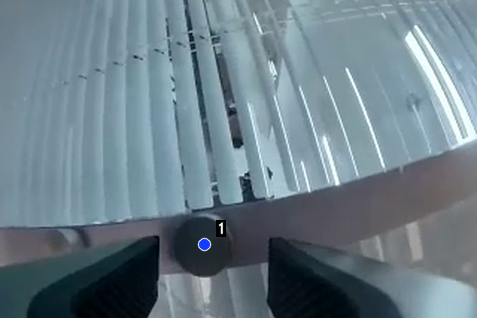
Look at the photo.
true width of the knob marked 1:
3.0 centimetres
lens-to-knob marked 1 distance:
10.2 centimetres
